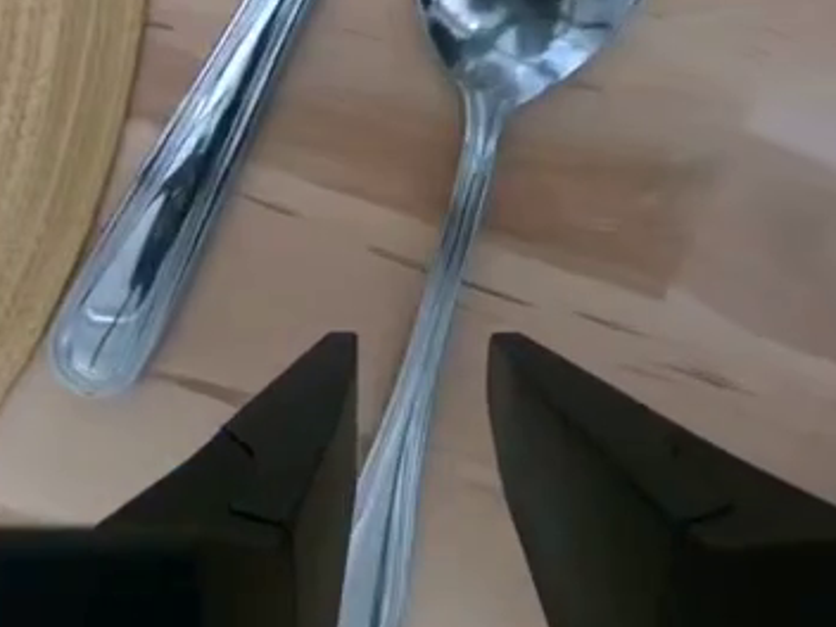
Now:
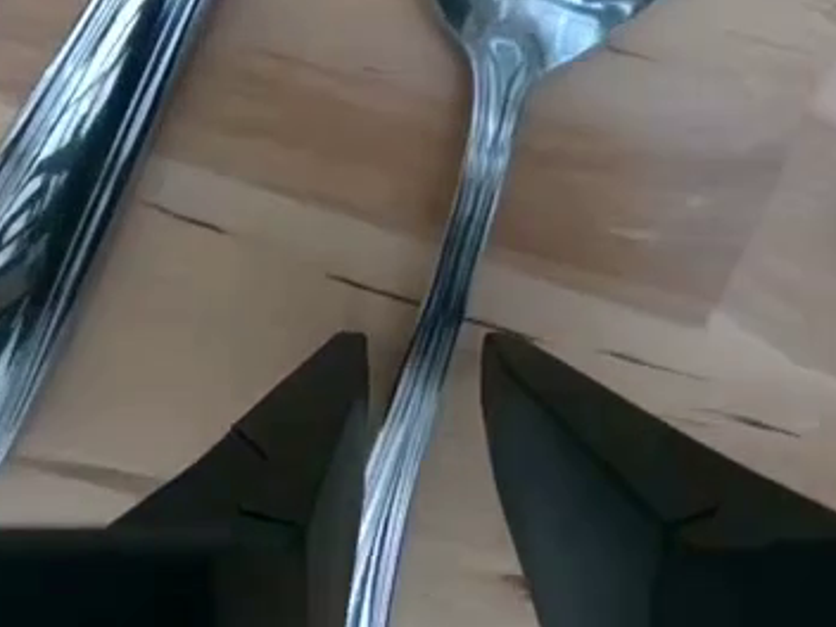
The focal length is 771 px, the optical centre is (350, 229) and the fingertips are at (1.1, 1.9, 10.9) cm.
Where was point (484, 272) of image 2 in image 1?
[477, 251]
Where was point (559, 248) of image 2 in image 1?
[536, 233]
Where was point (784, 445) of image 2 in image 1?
[740, 401]
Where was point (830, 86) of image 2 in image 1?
[757, 112]
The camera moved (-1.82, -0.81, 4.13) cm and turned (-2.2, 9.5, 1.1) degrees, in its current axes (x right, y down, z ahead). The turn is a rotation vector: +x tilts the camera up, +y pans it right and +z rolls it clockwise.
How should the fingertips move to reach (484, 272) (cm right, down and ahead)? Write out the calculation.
Same point in image 1: (477, 251)
Lens distortion: small
Corrected for the turn = (477, 251) rotated by (2.2, -9.5, -1.1) degrees = (348, 220)
Disparity in x = 348 - 484 = -136 px
Pixels from centre = 348 - 350 = -2 px
Depth = (focal length * move right - pixels from centre * move ahead) / disparity = (771 * (-1.82) - (-2) * 4.13) / (-136) = (-1403.22 - (-8.26)) / (-136) = -1394.96 / (-136) = 10.3 cm
Right of the camera = (x - centre x) * depth / focal length = (484 - 350) * 10.3 / 771 = 1.8 cm
Down from the camera = (y - centre y) * depth / focal length = (272 - 229) * 10.3 / 771 = 0.6 cm
Offset = (right, down, depth) - fingertips = (1.8, 0.6, 10.3) - (1.1, 1.9, 10.9) = (0.7, -1.3, -0.6) cm
Between the fingers? maybe
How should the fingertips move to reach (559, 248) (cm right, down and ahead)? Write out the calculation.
Same point in image 1: (536, 233)
Lens distortion: small
Corrected for the turn = (536, 233) rotated by (2.2, -9.5, -1.1) degrees = (405, 201)
Disparity in x = 405 - 559 = -154 px
Pixels from centre = 405 - 350 = 55 px
Depth = (focal length * move right - pixels from centre * move ahead) / disparity = (771 * (-1.82) - 55 * 4.13) / (-154) = (-1403.22 - 227.15) / (-154) = -1630.37 / (-154) = 10.6 cm
Right of the camera = (x - centre x) * depth / focal length = (559 - 350) * 10.6 / 771 = 2.9 cm
Down from the camera = (y - centre y) * depth / focal length = (248 - 229) * 10.6 / 771 = 0.3 cm
Offset = (right, down, depth) - fingertips = (2.9, 0.3, 10.6) - (1.1, 1.9, 10.9) = (1.8, -1.6, -0.3) cm
Between the fingers? maybe
